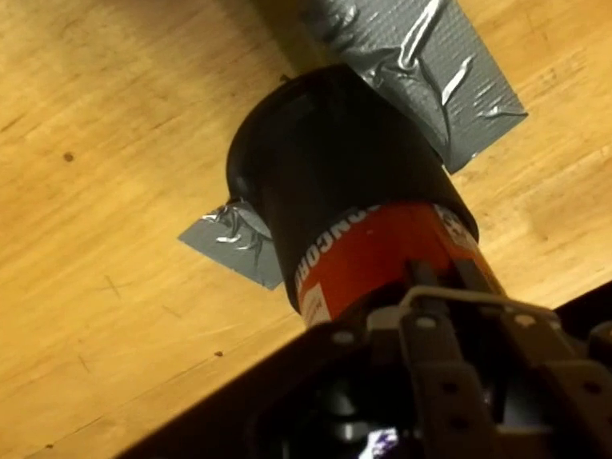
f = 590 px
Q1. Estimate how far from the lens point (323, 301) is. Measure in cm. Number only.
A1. 18.8

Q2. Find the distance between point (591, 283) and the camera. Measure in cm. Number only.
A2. 41.8

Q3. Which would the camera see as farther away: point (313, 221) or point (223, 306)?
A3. point (223, 306)

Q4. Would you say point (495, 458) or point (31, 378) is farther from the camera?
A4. point (31, 378)

